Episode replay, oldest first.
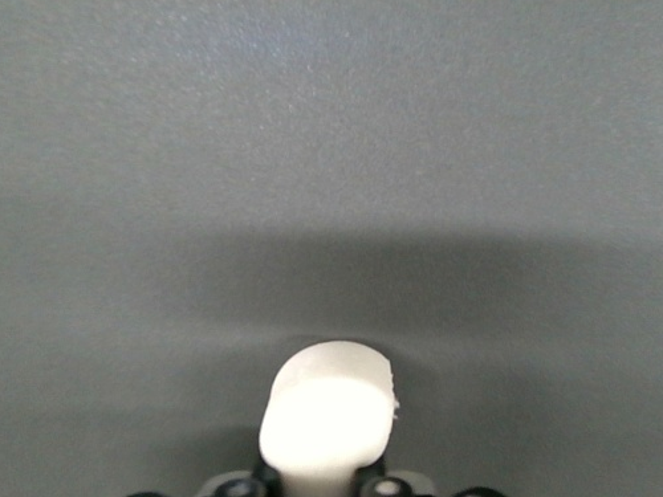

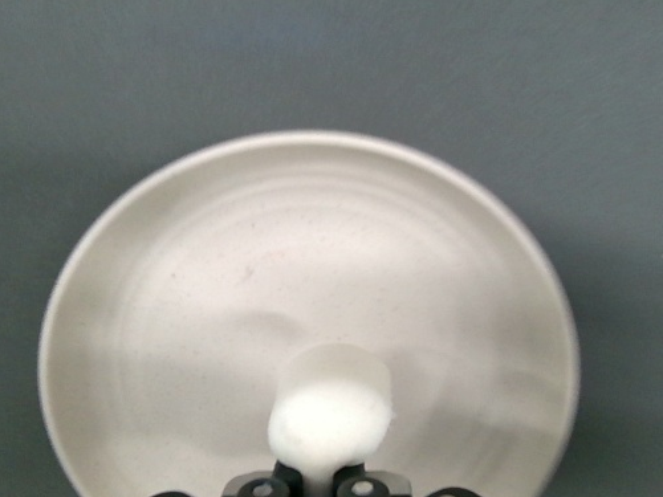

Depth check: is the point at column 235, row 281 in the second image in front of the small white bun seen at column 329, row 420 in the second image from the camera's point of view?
No
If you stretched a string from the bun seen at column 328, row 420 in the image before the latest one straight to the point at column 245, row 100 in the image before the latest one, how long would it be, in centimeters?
9.1 cm
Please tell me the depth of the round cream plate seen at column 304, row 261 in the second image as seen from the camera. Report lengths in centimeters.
19.8 cm
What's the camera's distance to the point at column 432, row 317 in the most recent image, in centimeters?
20.1 cm
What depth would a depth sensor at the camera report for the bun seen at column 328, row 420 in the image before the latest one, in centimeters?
12.3 cm
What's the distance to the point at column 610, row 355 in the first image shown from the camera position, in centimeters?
16.0 cm
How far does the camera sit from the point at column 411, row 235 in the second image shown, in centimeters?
19.2 cm
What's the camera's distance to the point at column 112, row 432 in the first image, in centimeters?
16.7 cm
